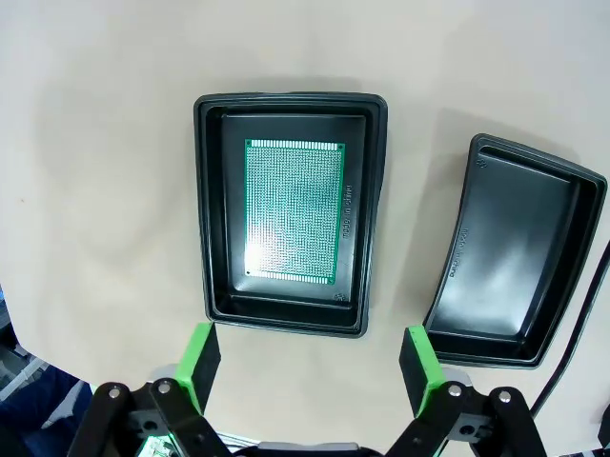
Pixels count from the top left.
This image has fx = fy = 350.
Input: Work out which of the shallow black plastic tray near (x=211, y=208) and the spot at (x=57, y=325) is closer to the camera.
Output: the shallow black plastic tray near (x=211, y=208)
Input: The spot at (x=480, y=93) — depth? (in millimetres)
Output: 226mm
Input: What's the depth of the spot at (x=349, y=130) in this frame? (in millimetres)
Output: 250mm
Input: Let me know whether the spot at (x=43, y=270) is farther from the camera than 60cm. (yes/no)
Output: no
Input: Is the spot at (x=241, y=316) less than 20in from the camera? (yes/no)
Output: yes
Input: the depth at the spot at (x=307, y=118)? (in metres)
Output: 0.252m
